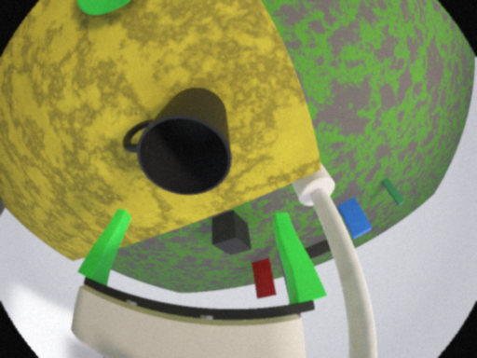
forward gap from the fingertips along the gripper's pointing direction to the mug @ (184, 144) ... 6.0 inches.
the mug @ (184, 144) lateral offset from the jaws ... Left by 1.9 inches.
the spot at pixel (226, 58) left or right of hand ... Right.
finger-to-spot at pixel (204, 73) gap ... 7.1 inches.
finger-to-spot at pixel (176, 186) gap ... 3.1 inches.
